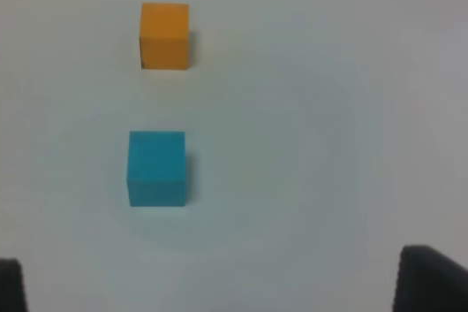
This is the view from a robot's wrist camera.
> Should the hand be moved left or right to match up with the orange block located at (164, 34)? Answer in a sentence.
To line up with the orange block located at (164, 34), the gripper must shift left.
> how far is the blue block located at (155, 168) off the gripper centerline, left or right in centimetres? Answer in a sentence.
The side-to-side move that centers the gripper on the blue block located at (155, 168) is 1.7 centimetres to the left.
